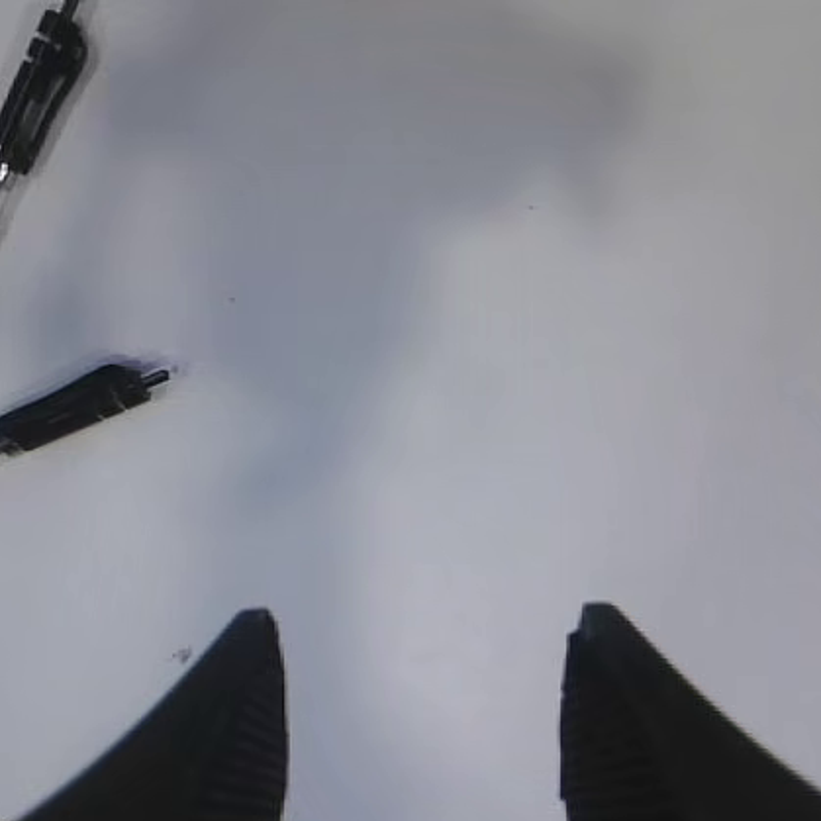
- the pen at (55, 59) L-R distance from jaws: 0.107 metres left.
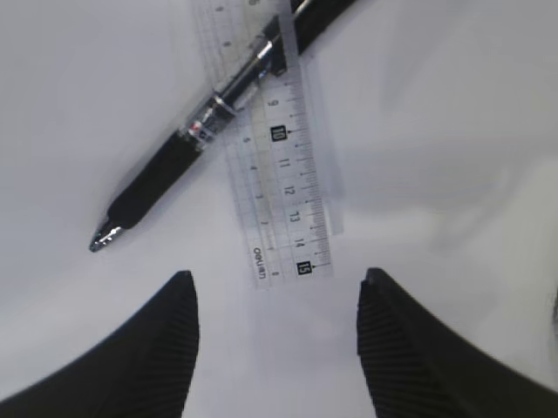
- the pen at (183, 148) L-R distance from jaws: 0.030 metres left.
